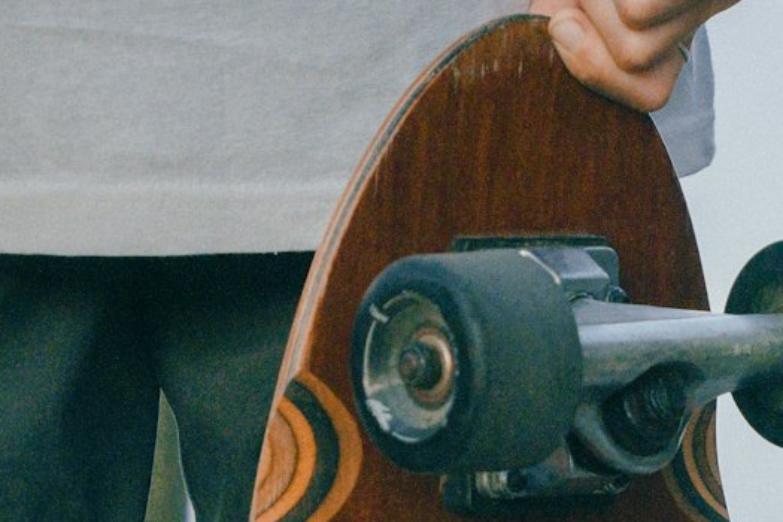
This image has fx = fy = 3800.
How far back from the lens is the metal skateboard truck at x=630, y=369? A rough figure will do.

Looks like 4 feet.

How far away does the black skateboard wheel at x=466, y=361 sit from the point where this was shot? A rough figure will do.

That's 4 feet.

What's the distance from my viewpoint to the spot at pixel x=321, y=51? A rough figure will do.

Close to 4 feet.

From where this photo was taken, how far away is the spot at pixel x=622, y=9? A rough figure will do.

Close to 4 feet.

